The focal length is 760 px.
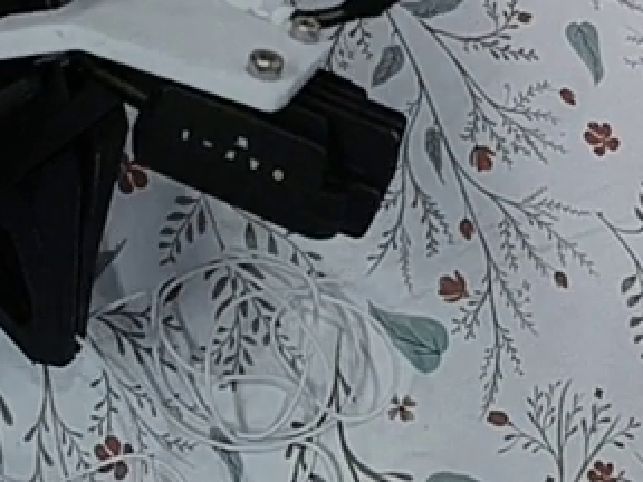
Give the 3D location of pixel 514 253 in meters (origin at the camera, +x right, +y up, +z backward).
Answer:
(0.076, -0.006, -0.296)

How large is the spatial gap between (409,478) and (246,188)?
6.13 inches

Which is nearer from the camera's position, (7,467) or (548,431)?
(7,467)

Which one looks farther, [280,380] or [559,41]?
[559,41]

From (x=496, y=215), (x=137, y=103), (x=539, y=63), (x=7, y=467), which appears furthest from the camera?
(x=539, y=63)

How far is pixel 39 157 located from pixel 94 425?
12.0 centimetres

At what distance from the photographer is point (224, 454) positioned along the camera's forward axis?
0.256 m

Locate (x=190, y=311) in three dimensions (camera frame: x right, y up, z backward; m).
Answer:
(-0.046, -0.025, -0.267)

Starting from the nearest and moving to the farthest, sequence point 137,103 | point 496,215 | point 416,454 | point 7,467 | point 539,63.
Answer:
point 137,103 < point 7,467 < point 416,454 < point 496,215 < point 539,63

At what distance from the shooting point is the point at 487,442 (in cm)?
27.3

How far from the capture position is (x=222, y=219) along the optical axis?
0.914ft

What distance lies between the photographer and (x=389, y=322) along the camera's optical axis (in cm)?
27.9

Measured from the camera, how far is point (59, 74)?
0.166 meters

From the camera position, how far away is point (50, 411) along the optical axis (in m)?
0.248

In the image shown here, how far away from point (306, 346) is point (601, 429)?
12.2 cm

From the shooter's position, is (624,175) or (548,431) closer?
(548,431)

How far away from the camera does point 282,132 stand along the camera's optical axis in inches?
5.64

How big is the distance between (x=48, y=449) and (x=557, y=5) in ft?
0.946

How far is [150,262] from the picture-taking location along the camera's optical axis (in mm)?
269

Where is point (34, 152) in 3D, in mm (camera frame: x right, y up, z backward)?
(-65, 19, -163)

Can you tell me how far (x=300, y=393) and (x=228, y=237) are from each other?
0.204 feet

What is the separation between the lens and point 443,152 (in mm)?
303

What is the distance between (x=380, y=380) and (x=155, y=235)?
97mm
